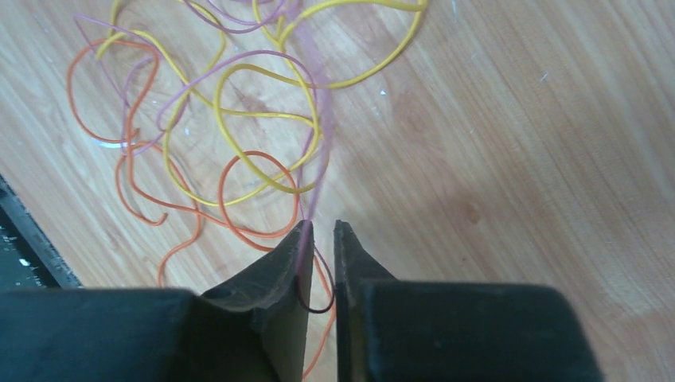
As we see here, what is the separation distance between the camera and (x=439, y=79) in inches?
5.32

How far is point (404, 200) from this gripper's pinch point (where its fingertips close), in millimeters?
40

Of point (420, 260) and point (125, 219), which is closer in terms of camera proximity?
point (420, 260)

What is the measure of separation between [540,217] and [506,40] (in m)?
0.07

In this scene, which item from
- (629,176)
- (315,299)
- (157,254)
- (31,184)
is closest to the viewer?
(629,176)

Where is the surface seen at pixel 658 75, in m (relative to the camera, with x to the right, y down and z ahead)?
(0.108, -0.038, 0.113)

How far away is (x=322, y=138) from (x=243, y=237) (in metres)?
0.07

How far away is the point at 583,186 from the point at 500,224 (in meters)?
0.03

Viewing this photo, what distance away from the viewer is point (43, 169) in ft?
0.75

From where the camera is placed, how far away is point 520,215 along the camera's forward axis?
0.456ft

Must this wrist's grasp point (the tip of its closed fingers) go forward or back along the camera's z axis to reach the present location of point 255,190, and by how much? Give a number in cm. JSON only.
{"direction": "forward", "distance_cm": 2.8}

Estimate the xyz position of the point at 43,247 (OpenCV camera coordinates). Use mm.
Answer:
(-224, 45, 261)

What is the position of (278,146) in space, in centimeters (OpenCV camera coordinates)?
(-2.7, -2.1, 16.6)

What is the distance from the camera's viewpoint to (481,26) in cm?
12.6

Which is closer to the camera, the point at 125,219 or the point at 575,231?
the point at 575,231

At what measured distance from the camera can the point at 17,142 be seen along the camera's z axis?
23.0 cm

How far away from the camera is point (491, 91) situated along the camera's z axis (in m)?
0.13

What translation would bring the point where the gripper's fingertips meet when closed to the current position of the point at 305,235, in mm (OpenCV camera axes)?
(-5, -1, -22)

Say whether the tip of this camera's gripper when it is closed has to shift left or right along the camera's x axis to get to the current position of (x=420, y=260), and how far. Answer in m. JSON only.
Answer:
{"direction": "right", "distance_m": 0.046}

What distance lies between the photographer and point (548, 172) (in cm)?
13.1

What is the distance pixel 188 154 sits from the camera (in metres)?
0.19

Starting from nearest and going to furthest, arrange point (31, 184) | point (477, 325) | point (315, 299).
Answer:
point (477, 325), point (315, 299), point (31, 184)

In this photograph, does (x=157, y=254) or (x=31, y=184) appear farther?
(x=31, y=184)

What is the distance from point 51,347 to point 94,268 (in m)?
0.26

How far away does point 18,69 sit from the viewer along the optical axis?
211mm

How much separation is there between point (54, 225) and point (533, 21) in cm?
30.9

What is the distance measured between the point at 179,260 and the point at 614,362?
0.741ft
